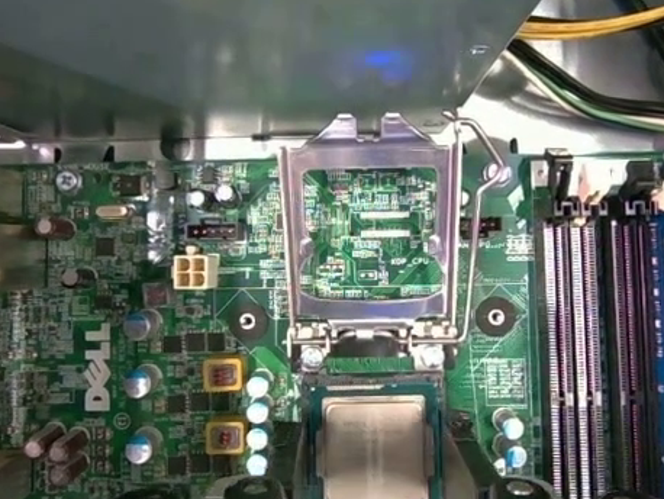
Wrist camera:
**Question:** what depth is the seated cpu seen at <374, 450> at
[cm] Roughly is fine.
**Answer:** 17 centimeters.

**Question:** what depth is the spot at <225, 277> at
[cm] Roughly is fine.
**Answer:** 18 centimeters.

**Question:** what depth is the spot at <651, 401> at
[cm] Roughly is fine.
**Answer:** 16 centimeters.

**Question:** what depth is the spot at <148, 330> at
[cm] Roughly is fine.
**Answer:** 17 centimeters.

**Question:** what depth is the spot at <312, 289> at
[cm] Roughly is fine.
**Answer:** 18 centimeters.

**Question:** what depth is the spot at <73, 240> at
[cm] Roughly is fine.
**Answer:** 18 centimeters.

